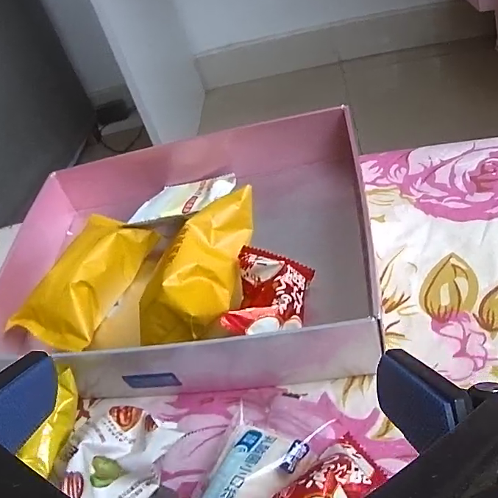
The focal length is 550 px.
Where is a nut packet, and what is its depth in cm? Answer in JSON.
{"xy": [68, 306], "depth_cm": 32.5}
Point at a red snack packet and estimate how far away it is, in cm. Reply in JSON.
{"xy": [276, 282], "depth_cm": 29.2}
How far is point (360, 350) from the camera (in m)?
0.255
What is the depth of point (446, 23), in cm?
110.1
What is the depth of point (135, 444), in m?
0.221
